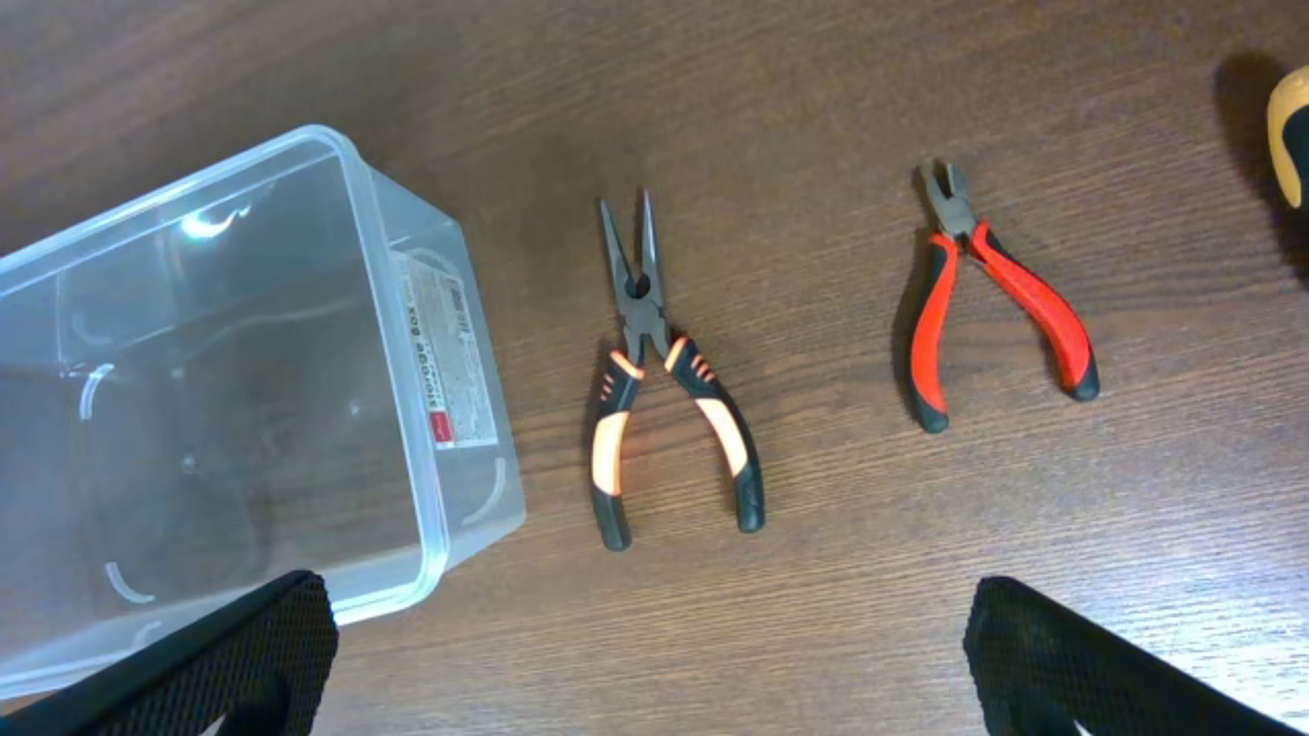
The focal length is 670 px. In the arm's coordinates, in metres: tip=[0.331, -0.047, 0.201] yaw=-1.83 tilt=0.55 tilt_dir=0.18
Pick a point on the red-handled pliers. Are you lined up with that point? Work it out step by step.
Red-handled pliers: pixel (1019, 283)
Spot straight below the gripper: (769, 473)
Offset right in the image ≈ 0.102 m
Offset up in the image ≈ 0.080 m
Image right, in the arm's axes = (cos(yaw), sin(yaw)) = (cos(-1.83), sin(-1.83)) = (-0.256, -0.967)
Image up, in the arm's axes = (-sin(yaw), cos(yaw)) = (0.967, -0.256)
Move = offset right * image right + offset up * image up = 0.102 * (-0.256, -0.967) + 0.080 * (0.967, -0.256) = (0.051, -0.119) m
Goal = tip + move = (0.331, -0.047) + (0.051, -0.119) = (0.382, -0.166) m
Distance to move = sqrt(0.051^2 + (-0.119)^2) = 0.129 m
Lined up (within 0.02 m)? 0.129 >= 0.02, so no
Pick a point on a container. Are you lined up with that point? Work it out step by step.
Container: pixel (256, 422)
Spot straight below the gripper: (769, 473)
Offset right in the image ≈ -0.286 m
Offset up in the image ≈ 0.021 m
Image right, in the arm's axes = (cos(yaw), sin(yaw)) = (cos(-1.83), sin(-1.83)) = (-0.256, -0.967)
Image up, in the arm's axes = (-sin(yaw), cos(yaw)) = (0.967, -0.256)
Move = offset right * image right + offset up * image up = -0.286 * (-0.256, -0.967) + 0.021 * (0.967, -0.256) = (0.094, 0.271) m
Goal = tip + move = (0.331, -0.047) + (0.094, 0.271) = (0.425, 0.224) m
Distance to move = sqrt(0.094^2 + 0.271^2) = 0.287 m
Lined up (within 0.02 m)? 0.287 >= 0.02, so no
